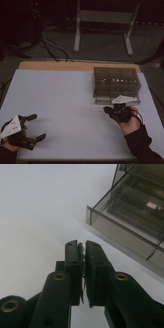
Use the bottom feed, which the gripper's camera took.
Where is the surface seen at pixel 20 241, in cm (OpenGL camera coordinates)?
(-8.9, 0.6, -20.5)

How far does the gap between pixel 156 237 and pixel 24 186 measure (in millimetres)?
233

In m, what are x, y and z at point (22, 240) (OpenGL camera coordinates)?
(-0.085, 0.008, -0.206)

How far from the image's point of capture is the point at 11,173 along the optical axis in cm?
28.1

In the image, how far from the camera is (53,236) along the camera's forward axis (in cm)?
21.2

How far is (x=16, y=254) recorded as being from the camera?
19.5cm

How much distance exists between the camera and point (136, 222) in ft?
0.709

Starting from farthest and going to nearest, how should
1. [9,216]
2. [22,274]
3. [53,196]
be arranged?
[53,196]
[9,216]
[22,274]

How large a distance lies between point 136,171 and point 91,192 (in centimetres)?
10.1

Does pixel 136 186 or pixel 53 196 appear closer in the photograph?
pixel 136 186

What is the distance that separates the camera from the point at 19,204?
0.240m

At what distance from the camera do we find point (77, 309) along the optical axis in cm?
16.5

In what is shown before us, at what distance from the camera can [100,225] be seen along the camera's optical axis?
0.167 metres

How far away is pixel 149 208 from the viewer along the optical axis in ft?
0.614

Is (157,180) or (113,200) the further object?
(113,200)

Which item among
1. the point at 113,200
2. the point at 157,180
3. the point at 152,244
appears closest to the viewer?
the point at 152,244

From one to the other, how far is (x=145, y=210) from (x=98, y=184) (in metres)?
0.113

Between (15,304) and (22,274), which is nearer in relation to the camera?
(15,304)

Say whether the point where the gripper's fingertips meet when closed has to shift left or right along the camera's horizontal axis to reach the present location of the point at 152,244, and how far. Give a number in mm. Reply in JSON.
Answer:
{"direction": "right", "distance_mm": 65}

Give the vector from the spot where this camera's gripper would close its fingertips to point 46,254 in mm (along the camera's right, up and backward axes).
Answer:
(-46, -5, -85)

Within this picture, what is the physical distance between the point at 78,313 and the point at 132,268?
0.282ft

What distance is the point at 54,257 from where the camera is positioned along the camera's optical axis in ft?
0.640

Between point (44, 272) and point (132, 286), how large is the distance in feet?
0.457

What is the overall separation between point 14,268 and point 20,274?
0.013 metres

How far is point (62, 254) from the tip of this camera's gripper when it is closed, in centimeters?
8.9

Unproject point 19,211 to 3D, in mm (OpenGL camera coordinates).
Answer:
(-102, 56, -233)

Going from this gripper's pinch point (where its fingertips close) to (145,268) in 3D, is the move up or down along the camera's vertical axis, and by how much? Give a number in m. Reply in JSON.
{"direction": "down", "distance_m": 0.021}
